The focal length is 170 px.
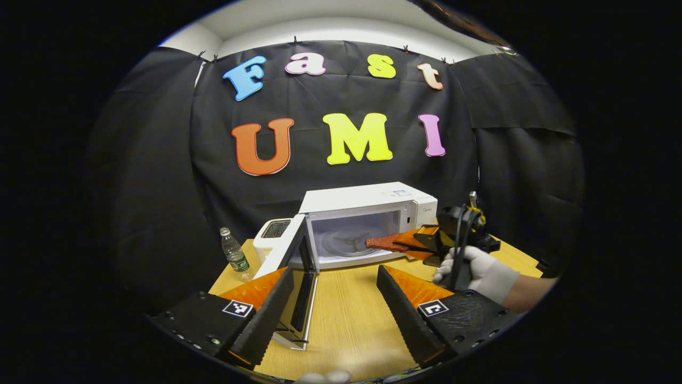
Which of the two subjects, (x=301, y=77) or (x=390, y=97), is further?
(x=390, y=97)

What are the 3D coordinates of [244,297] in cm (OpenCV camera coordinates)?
(-6.1, 7.5, 7.9)

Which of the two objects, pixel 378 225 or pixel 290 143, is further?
pixel 290 143

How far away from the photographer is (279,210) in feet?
2.522

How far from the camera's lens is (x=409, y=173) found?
0.862m

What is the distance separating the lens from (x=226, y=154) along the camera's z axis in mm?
662

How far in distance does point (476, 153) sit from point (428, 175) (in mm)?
486

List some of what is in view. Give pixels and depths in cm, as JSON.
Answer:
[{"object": "white microwave", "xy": [367, 205], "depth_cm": 43.9}, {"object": "plastic bottle", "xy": [234, 258], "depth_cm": 39.2}, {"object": "toaster", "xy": [272, 234], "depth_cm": 46.7}, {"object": "wooden table", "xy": [346, 320], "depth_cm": 29.4}]

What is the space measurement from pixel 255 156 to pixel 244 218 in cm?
34.7

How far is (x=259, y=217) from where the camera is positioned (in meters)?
0.750

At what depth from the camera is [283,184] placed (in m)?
0.759

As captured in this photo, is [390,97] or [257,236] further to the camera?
[390,97]

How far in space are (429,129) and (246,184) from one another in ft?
3.386

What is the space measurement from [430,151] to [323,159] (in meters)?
0.612

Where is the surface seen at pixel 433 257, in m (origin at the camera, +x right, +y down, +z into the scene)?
(0.178, 0.134, 0.266)

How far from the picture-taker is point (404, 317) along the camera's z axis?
0.235 ft

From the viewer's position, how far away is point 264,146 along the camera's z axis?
2.335 feet

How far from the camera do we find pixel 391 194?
20.47 inches
